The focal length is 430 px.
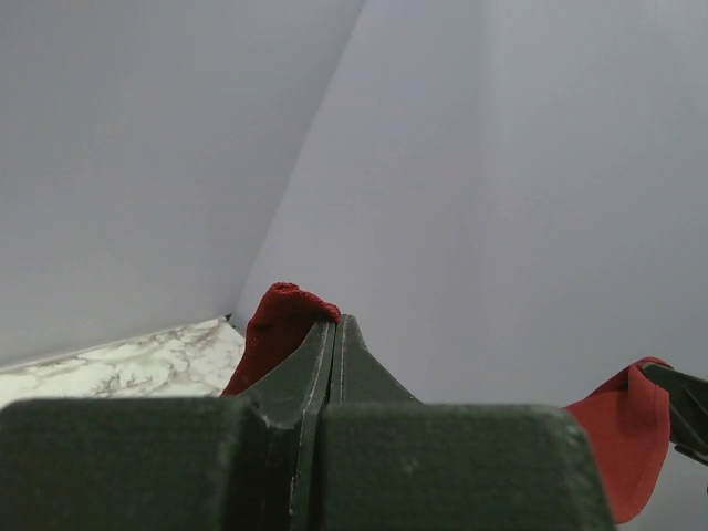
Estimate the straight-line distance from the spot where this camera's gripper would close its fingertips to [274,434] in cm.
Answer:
10.6

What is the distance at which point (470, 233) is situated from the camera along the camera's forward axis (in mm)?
797

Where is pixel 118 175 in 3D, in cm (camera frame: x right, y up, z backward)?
(-36.3, 14.5, -65.4)

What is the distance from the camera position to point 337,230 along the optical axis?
3.078 feet

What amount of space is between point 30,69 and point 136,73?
0.125 metres

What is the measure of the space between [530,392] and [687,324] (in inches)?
10.38

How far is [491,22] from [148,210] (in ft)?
2.208

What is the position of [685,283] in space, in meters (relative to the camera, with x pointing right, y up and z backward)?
(0.496, -0.019, -0.647)

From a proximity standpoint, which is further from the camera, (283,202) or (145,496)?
(283,202)

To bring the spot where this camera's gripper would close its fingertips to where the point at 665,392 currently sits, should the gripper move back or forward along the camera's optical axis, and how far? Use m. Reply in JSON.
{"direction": "forward", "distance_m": 0.222}

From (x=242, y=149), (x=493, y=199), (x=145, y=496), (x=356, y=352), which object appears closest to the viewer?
(x=145, y=496)

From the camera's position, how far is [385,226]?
88.1 cm

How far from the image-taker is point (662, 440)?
0.348 meters

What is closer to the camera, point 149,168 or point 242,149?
point 149,168

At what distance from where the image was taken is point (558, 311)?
2.420ft

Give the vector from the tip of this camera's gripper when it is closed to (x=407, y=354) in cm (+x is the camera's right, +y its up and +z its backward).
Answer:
(10.9, -15.1, -73.1)

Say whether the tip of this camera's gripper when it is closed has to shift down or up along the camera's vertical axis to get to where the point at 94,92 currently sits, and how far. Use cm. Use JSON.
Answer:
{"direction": "up", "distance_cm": 25.2}

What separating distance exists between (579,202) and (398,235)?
327 millimetres

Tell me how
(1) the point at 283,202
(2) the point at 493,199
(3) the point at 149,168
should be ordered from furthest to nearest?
(1) the point at 283,202 → (2) the point at 493,199 → (3) the point at 149,168

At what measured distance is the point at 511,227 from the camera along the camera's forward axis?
76.1 cm

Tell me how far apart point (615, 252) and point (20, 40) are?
0.844 m

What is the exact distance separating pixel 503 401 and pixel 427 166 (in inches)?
18.11

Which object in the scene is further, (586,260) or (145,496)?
(586,260)

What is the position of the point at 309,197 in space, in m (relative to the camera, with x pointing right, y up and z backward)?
(-0.107, 0.164, -0.968)

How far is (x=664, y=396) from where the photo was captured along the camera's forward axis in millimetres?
367

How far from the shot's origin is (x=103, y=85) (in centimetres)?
56.5

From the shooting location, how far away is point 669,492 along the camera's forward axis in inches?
26.63
